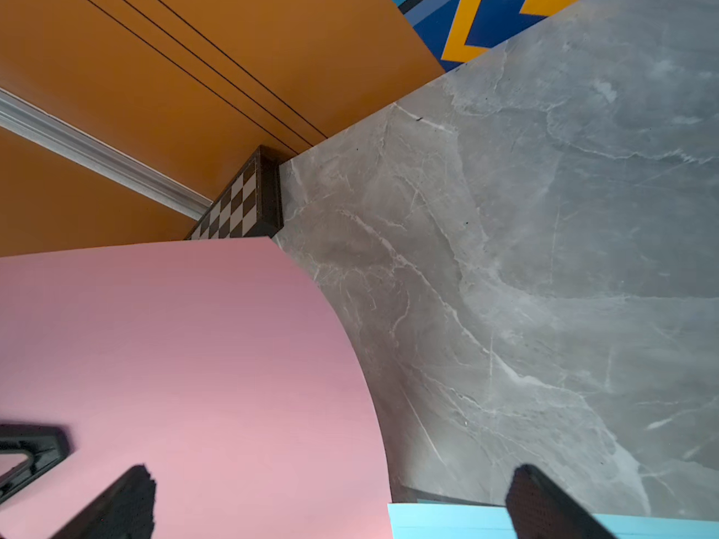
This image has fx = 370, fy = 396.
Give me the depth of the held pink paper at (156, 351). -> approximately 19.9 centimeters
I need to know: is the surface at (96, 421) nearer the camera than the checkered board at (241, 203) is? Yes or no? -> yes
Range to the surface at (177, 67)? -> approximately 48.5 centimeters
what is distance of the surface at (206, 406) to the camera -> approximately 20.3 centimeters
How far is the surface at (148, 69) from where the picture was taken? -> approximately 49.5 centimeters
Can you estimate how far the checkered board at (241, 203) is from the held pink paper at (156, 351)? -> approximately 42.4 centimeters
